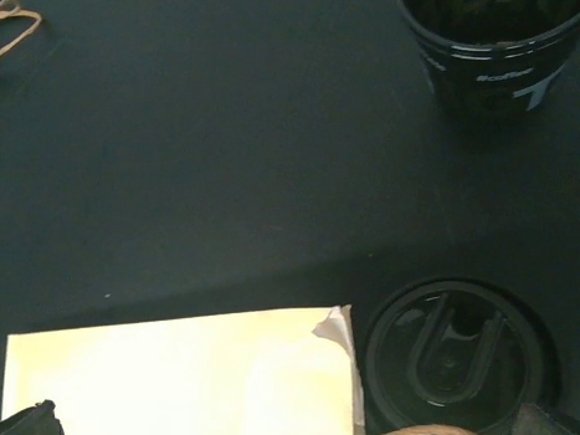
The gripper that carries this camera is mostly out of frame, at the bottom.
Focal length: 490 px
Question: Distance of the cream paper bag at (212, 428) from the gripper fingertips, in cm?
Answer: 16.2cm

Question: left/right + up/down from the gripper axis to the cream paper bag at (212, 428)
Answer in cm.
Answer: left by 3.5cm and down by 11.1cm

